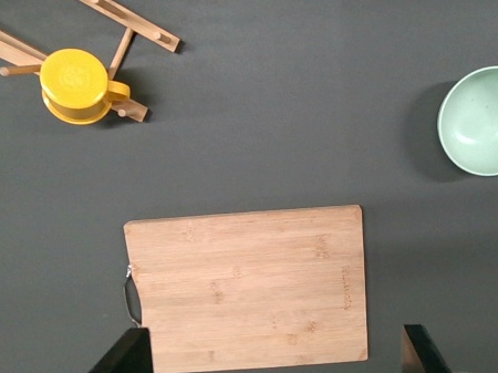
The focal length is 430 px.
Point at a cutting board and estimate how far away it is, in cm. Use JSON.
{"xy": [261, 289], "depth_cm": 61.4}
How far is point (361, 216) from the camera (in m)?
0.592
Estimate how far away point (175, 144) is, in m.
0.582
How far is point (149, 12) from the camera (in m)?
0.545
